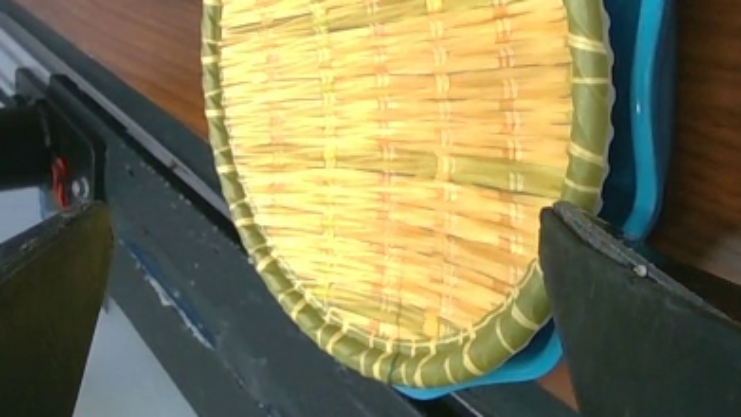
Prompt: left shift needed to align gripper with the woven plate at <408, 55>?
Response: No.

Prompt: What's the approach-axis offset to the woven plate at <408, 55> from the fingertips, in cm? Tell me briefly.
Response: Approximately 7.2 centimetres.

